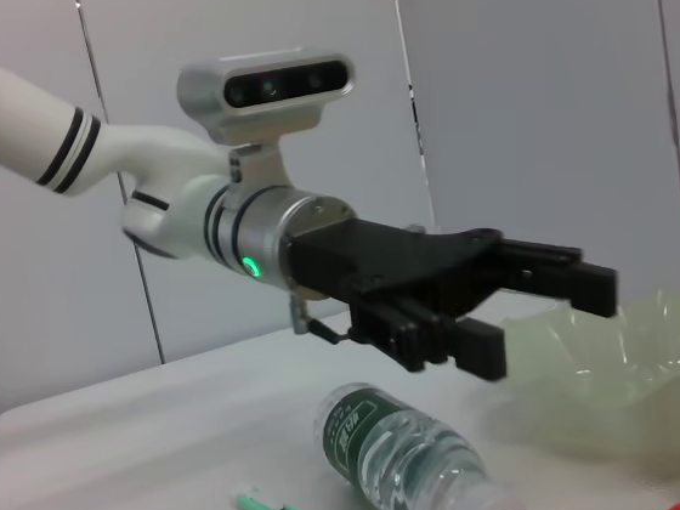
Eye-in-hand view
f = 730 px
Q: Which one is more distant from the lens: the spot at 446,72 or the bottle at pixel 419,465?
A: The spot at 446,72
Q: Find which of the spot at 279,377 and the spot at 119,256 lies farther from the camera.
A: The spot at 119,256
Q: How distant is the bottle at pixel 419,465 from the spot at 186,310, in cm?
A: 56.5 centimetres
